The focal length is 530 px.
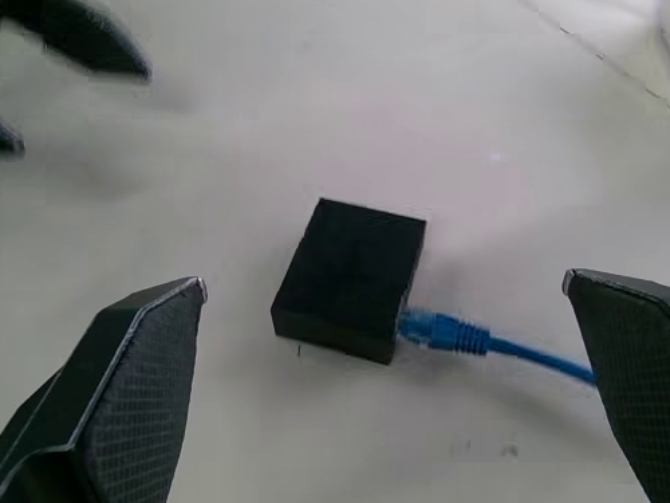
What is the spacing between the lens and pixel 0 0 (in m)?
0.230

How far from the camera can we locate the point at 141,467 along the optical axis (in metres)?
0.069

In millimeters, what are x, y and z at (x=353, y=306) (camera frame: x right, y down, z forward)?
(6, 18, 172)

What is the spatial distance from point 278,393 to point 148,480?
95 millimetres

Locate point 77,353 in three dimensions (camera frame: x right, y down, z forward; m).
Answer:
(-0.034, 0.013, 0.069)

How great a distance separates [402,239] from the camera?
0.615ft

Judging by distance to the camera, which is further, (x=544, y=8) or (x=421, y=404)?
(x=544, y=8)

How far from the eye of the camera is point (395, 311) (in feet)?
0.558

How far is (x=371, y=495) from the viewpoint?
0.146m

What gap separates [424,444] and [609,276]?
8.4 cm

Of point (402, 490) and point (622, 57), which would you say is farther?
point (622, 57)

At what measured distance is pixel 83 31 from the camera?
23.3cm

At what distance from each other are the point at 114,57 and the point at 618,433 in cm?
24.0

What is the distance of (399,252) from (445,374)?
0.145 ft

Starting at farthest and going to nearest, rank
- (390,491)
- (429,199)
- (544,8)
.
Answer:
(544,8) → (429,199) → (390,491)

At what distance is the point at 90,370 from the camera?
0.066 metres

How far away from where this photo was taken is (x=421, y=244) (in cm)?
18.8

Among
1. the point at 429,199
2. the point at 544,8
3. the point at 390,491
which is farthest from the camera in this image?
the point at 544,8

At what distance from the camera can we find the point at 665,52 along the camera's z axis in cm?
26.6

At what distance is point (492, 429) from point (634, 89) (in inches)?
7.43

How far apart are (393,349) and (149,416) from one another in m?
0.105

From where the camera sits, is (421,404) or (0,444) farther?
(421,404)

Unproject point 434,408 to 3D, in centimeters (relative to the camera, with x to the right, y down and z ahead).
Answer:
(3.1, 4.9, 16.2)
